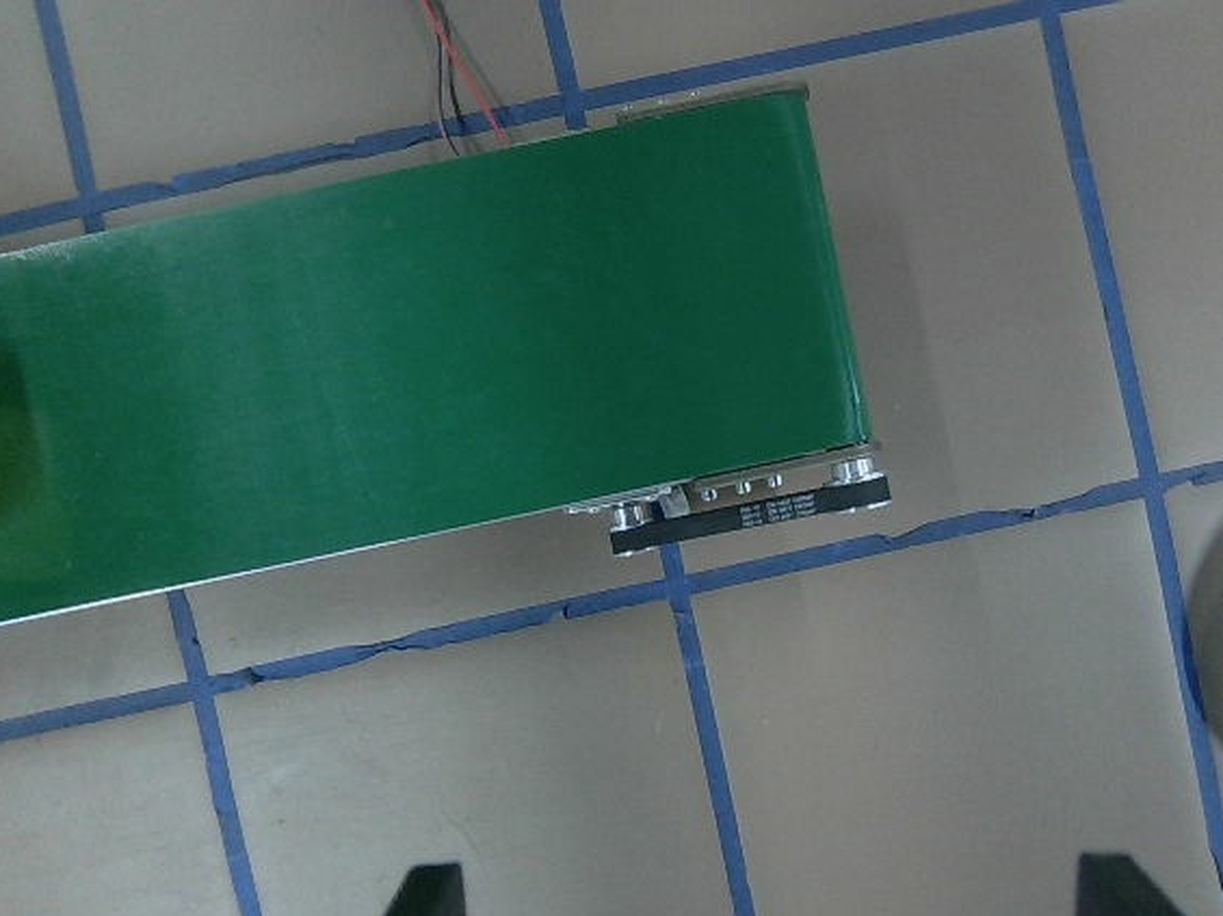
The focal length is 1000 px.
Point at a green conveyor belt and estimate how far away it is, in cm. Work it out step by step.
Pixel: (581, 315)
Edge pixels: (361, 181), (433, 531)
Span in the image = sqrt((433 - 361)^2 + (531 - 181)^2) = 357 px
Actual span ≈ 14.8 cm
Depth = focal length * actual span / span in the image = 1000 * 14.8 / 357 = 41.5 cm
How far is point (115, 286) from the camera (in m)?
0.414
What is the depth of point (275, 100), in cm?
48.0
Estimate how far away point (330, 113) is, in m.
0.481
